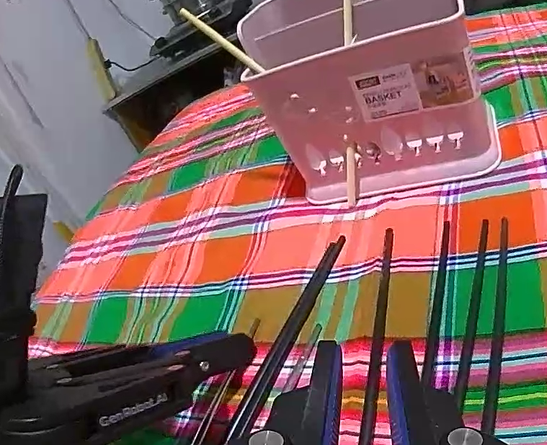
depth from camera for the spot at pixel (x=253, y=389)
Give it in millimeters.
229
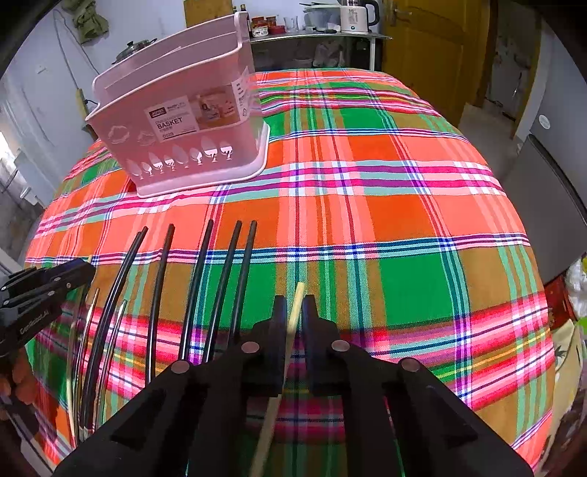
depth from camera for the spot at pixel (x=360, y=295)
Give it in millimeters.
123
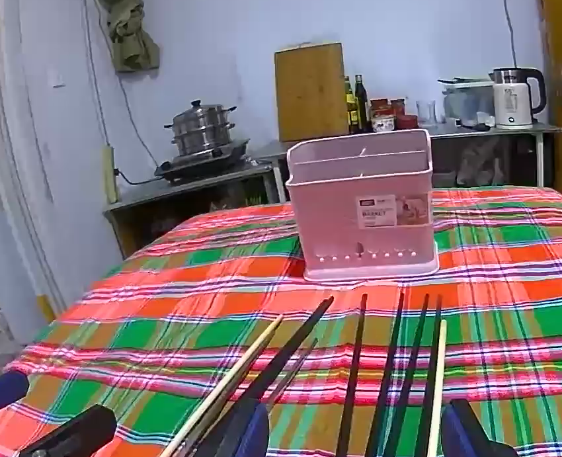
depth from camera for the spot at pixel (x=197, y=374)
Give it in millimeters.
319
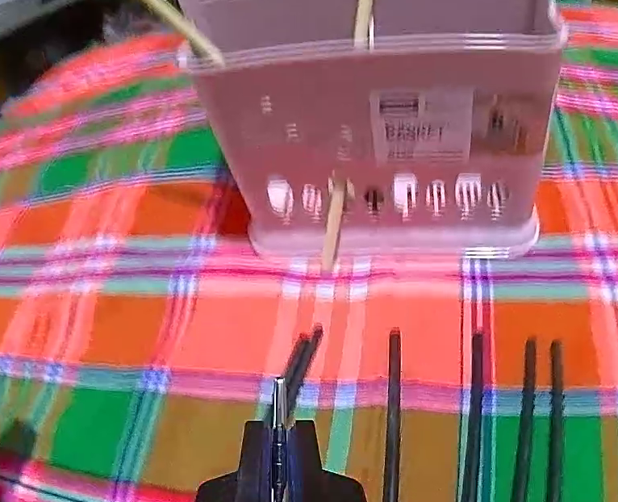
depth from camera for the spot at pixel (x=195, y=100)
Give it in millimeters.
359
